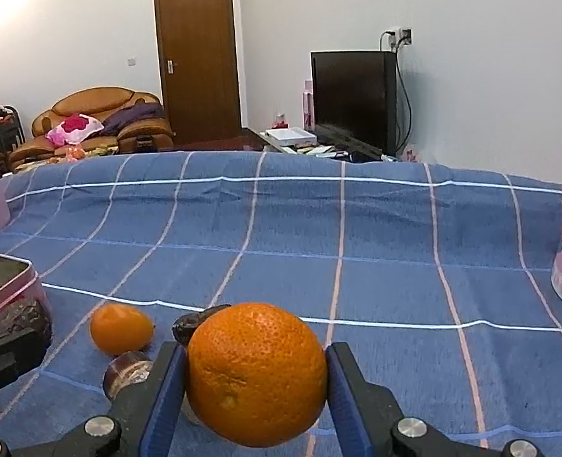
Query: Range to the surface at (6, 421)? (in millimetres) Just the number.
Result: 165
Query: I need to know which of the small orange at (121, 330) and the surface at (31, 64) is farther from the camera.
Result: surface at (31, 64)
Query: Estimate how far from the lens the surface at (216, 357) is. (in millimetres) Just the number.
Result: 103
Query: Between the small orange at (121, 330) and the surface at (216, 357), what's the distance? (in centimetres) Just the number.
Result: 14.5
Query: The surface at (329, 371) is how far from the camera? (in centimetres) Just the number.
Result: 10.6
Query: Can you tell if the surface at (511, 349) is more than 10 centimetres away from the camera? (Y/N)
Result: Y
